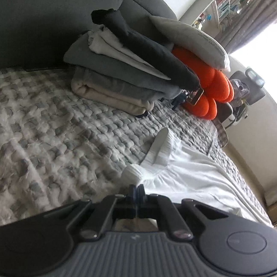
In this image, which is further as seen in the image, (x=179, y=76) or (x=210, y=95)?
(x=210, y=95)

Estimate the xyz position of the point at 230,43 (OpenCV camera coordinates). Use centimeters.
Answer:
(123.2, -129.9, 159.7)

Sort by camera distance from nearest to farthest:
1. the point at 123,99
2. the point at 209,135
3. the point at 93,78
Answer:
the point at 93,78, the point at 123,99, the point at 209,135

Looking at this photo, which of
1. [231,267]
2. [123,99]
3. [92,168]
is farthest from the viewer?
[123,99]

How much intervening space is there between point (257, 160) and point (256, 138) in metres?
0.351

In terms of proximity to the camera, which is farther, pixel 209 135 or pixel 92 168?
pixel 209 135

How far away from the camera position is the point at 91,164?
21.0 centimetres

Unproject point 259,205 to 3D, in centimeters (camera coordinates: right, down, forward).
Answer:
(48.3, 25.1, 45.6)

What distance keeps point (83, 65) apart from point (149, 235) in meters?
0.278

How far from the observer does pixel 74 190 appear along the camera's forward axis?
6.71 inches

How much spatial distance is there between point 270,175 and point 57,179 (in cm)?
287.0

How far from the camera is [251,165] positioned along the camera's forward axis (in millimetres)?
2046

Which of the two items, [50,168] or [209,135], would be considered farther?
[209,135]

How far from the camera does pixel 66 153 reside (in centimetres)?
20.3

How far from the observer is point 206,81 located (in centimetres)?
57.1

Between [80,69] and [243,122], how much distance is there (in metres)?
2.394

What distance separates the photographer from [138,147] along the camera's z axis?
29.7cm

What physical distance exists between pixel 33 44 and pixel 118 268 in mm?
393

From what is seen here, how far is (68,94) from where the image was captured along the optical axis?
293 millimetres

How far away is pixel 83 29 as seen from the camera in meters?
0.322

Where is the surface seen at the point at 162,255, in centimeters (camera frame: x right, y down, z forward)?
(0.9, 4.3, 4.6)

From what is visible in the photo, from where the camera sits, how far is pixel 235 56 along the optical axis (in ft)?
5.846

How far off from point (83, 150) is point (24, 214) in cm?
12.5
